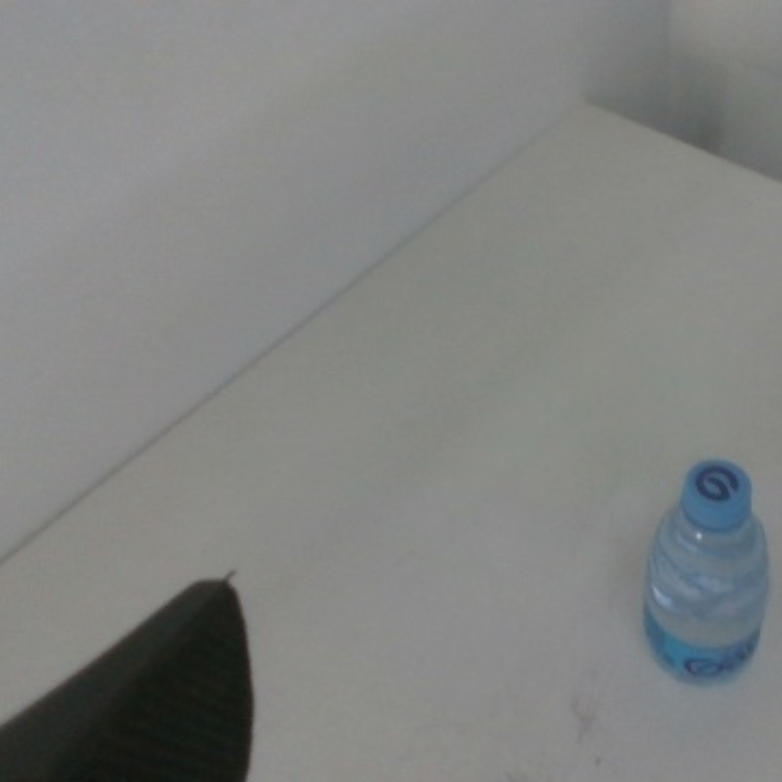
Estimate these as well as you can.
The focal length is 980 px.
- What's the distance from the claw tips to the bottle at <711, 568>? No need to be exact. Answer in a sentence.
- Measured from the fingertips, the bottle at <711, 568> is 0.38 meters away.
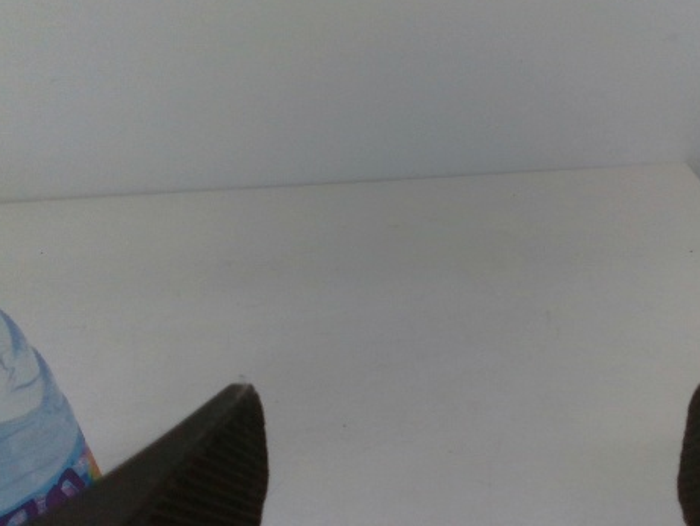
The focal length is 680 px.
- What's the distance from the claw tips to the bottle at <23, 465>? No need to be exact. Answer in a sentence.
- Measured from the fingertips, the bottle at <23, 465> is 0.19 meters away.
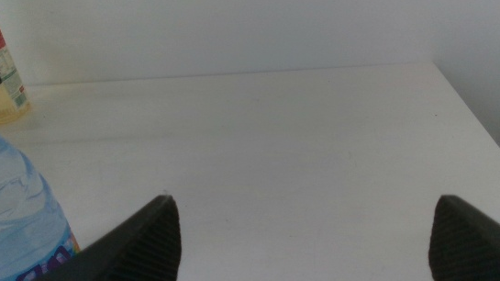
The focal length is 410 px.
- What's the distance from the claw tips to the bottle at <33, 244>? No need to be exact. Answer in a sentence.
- Measured from the fingertips, the bottle at <33, 244> is 0.19 meters away.
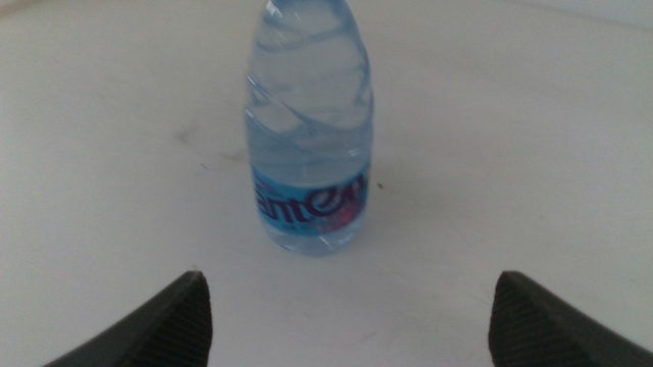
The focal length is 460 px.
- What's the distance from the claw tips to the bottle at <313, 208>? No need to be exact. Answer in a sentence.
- Measured from the fingertips, the bottle at <313, 208> is 0.11 meters away.
